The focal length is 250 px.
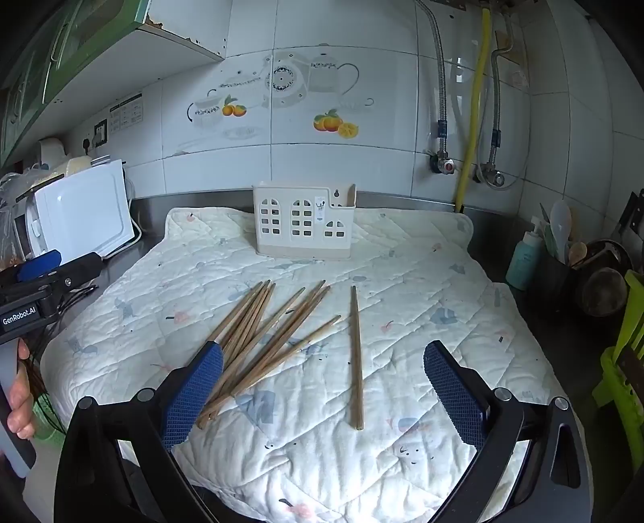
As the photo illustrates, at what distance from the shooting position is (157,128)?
0.491m

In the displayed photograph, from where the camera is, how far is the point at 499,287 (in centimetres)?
37.1

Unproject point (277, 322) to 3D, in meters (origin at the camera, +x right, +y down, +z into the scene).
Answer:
(-0.059, 0.064, 0.326)

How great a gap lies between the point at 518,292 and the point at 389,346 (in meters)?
0.357

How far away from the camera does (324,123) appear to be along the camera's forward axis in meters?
0.479

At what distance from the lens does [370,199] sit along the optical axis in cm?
53.8

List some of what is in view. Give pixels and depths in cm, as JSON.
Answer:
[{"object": "single chopstick", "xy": [356, 358], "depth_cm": 26.9}, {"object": "teal bottle", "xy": [523, 257], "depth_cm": 39.0}]

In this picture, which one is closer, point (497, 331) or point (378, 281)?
point (497, 331)

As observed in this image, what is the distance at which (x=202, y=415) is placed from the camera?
0.191m

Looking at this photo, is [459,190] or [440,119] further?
[459,190]

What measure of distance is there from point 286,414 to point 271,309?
0.167m

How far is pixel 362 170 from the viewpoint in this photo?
52.5 cm

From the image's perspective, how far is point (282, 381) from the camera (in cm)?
24.2

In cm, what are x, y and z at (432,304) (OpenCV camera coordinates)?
(17.4, 4.8, 35.9)

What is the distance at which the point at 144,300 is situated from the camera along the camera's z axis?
1.125ft

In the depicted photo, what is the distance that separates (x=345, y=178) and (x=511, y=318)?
450mm

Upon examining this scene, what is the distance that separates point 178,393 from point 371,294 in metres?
0.344
